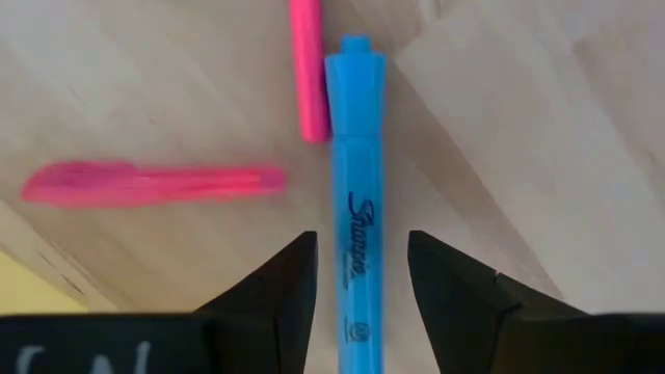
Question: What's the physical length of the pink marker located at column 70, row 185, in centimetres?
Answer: About 9.1 centimeters.

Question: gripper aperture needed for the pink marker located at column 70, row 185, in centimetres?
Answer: About 1.2 centimeters.

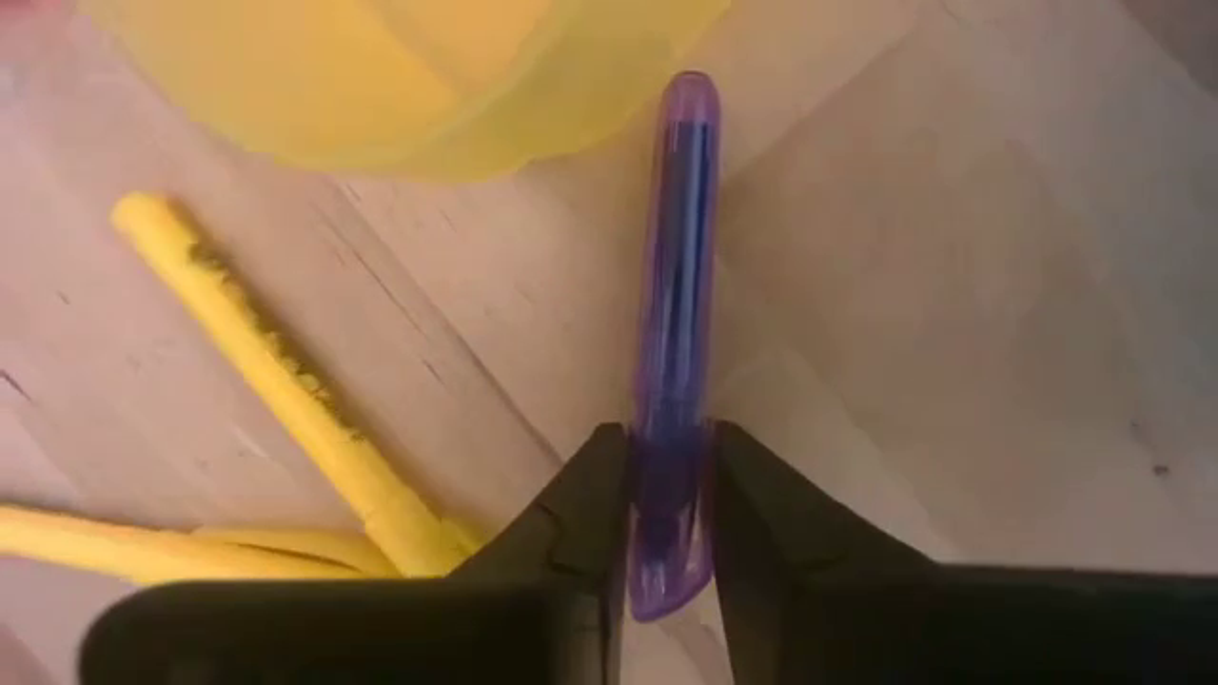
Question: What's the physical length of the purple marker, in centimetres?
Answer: About 8.8 centimeters.

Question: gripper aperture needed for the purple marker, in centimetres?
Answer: About 1.1 centimeters.

